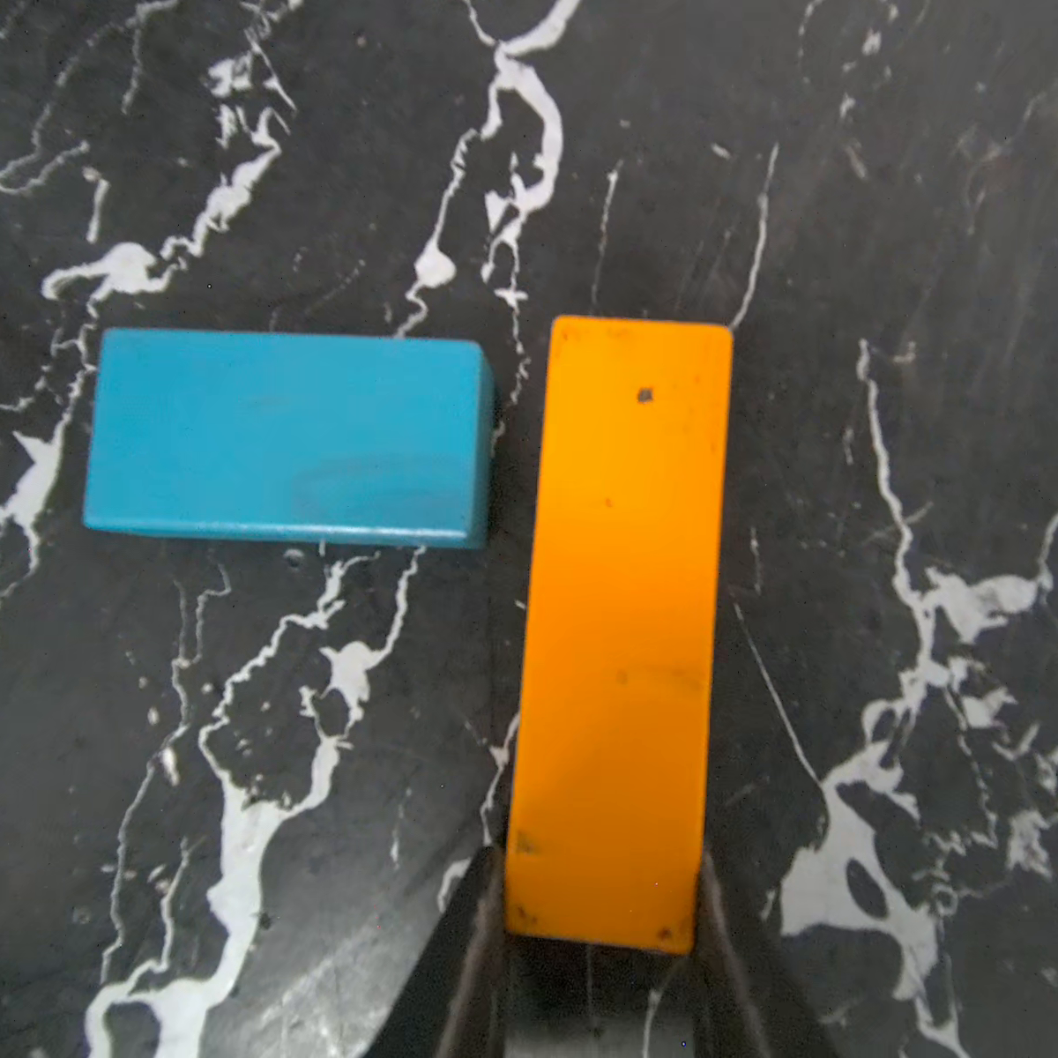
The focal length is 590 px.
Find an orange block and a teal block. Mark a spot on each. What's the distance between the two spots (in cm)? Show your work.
Orange block: pixel (627, 622), depth ≈ 8.3 cm
Teal block: pixel (287, 439), depth ≈ 9.0 cm
Difference in the image plane ≈ 5.7 cm
Depth difference = 9.0 - 8.3 = 0.7 cm
Total distance = √(difference in the image plane² + depth difference²) = √(5.7² + 0.7²) = 5.7 cm
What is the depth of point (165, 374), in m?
0.091
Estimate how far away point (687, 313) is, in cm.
10.8
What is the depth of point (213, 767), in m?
0.099
